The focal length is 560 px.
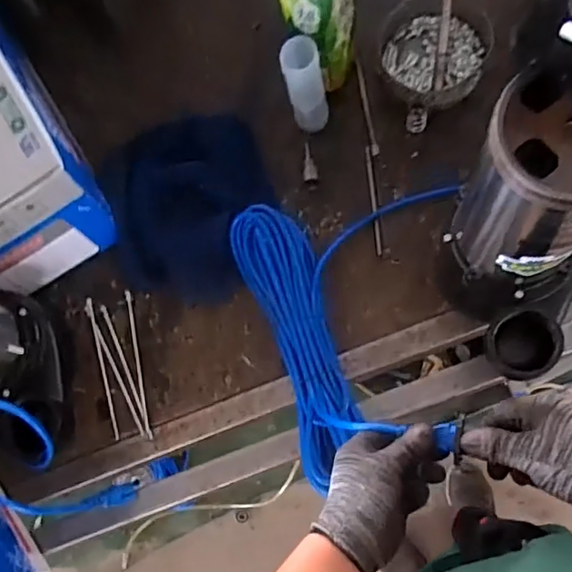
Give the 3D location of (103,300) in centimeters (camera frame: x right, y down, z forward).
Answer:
(-24.2, 3.0, 76.0)

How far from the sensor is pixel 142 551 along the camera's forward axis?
1.374 metres

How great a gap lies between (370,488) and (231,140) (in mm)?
532

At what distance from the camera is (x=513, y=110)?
45.7cm

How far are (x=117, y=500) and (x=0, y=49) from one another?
1.761ft

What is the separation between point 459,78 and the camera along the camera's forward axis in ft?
2.557

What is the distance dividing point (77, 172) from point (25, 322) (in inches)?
7.33

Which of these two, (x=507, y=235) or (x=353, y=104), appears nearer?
(x=507, y=235)

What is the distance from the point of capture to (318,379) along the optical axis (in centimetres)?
65.1

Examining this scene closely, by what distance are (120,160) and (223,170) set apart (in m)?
0.146

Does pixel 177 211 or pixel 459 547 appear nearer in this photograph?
pixel 459 547

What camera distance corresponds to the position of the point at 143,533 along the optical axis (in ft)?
4.539

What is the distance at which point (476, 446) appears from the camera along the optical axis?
1.459 ft

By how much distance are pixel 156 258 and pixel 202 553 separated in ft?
3.142

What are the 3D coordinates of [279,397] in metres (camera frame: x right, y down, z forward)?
(-0.007, 0.148, 0.694)

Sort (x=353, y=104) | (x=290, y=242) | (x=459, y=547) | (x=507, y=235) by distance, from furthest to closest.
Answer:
1. (x=353, y=104)
2. (x=290, y=242)
3. (x=507, y=235)
4. (x=459, y=547)

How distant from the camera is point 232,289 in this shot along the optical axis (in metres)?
0.737

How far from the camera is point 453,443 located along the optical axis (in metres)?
0.470

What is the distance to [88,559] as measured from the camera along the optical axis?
136.1cm

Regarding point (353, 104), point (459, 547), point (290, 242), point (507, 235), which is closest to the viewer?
point (459, 547)

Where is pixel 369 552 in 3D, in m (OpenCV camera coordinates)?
(0.069, 0.222, 0.422)
